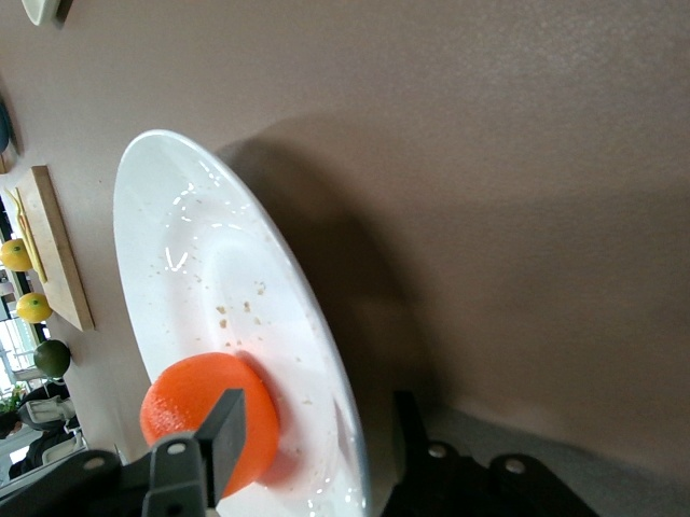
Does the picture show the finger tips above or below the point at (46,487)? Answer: above
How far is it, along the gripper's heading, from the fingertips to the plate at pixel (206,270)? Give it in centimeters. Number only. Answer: 8.2
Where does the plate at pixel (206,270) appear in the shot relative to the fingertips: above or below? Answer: above
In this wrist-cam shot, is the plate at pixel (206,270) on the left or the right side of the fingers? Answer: left
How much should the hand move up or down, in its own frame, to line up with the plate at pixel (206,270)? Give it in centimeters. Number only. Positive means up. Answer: 4.5
